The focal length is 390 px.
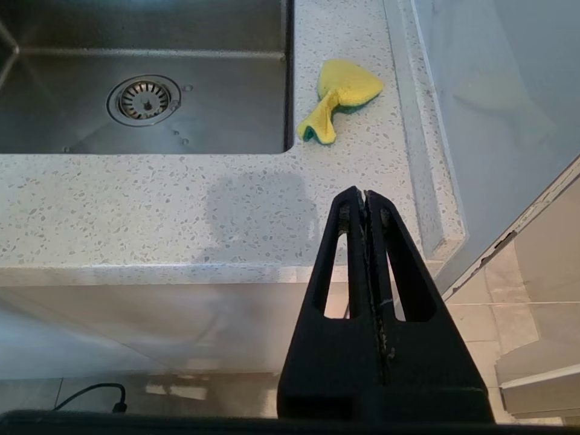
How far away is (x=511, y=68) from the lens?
0.660 ft

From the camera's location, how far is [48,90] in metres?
0.687

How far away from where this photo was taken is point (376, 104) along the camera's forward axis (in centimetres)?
36.2

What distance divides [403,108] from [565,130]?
19.8cm

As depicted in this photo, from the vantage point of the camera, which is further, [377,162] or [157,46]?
[157,46]

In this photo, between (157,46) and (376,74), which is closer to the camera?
(376,74)

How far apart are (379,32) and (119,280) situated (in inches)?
13.80

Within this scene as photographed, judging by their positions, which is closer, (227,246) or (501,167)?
(501,167)

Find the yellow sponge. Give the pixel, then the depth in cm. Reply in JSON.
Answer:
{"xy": [341, 96], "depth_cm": 34.4}

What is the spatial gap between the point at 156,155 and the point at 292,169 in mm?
115

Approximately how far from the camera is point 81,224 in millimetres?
310

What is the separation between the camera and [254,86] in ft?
2.255

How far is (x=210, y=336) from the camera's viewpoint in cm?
45.0

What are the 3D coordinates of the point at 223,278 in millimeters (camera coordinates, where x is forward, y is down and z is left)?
(303, 47, 50)

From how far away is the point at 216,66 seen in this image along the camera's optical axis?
712 millimetres

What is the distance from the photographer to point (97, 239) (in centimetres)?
30.4

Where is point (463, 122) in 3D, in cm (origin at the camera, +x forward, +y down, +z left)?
(26.1, -6.6, -12.1)

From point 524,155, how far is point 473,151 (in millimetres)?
55
